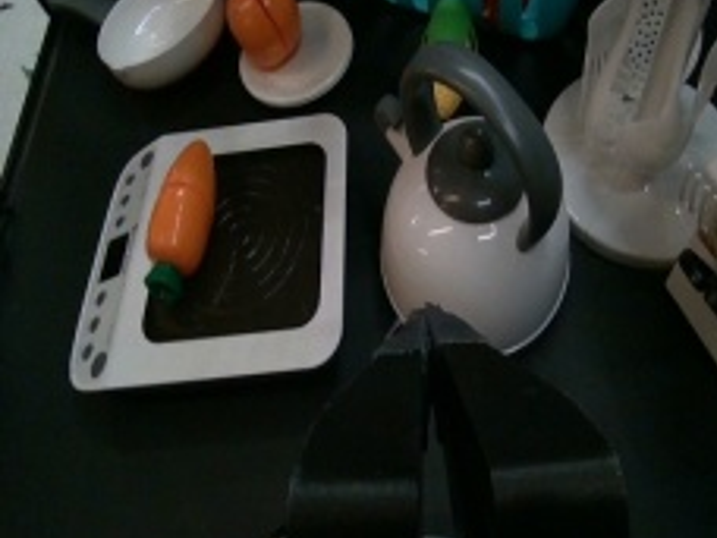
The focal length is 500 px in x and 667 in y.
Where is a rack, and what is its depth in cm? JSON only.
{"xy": [646, 92], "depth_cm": 28.0}
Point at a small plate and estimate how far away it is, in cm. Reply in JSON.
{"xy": [325, 61], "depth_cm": 41.2}
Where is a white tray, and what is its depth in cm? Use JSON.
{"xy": [111, 344], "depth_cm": 29.7}
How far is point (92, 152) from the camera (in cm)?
41.5
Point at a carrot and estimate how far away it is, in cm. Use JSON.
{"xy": [183, 206], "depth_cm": 30.9}
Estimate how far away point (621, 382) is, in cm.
27.8
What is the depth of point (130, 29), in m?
0.460
